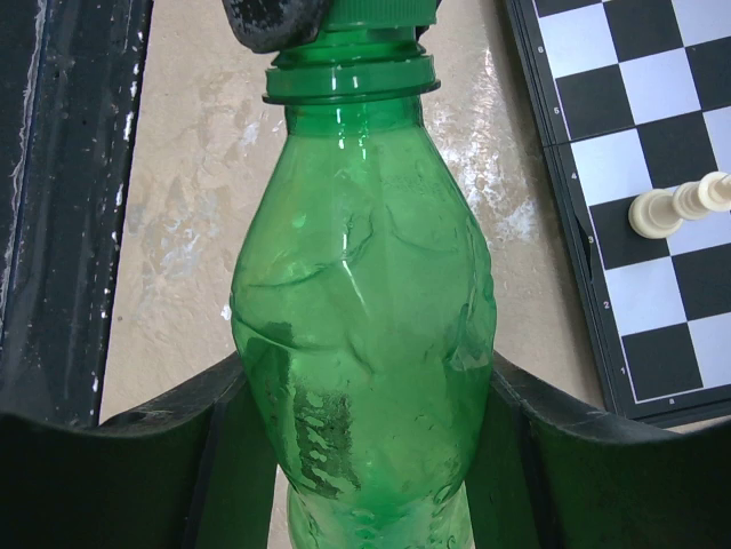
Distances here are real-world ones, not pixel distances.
As the crow flies, the spot at pixel (x=537, y=61) to the spot at pixel (x=572, y=225) is nine centimetres.
The actual distance between the spot at pixel (x=96, y=376) and the spot at pixel (x=287, y=373) is close to twenty-four centimetres.
Seen from the camera, the spot at pixel (x=537, y=61) lies at a depth of twenty-four centimetres.
As far as I can tell, the spot at pixel (x=99, y=421) is twenty-seven centimetres from the camera.
The range from the camera to the spot at pixel (x=287, y=373) is nine centimetres.
In camera coordinates, the spot at pixel (x=33, y=161) has a depth of twenty-seven centimetres.
The range from the camera to the spot at pixel (x=224, y=177) is twenty-seven centimetres.
